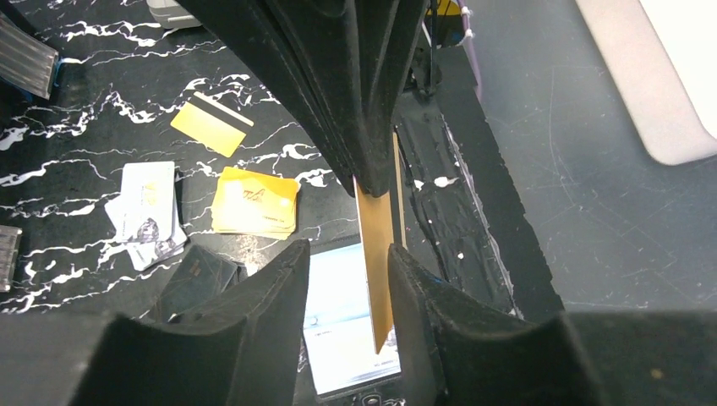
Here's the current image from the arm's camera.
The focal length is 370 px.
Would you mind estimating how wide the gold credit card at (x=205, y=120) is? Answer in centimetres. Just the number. 5.3
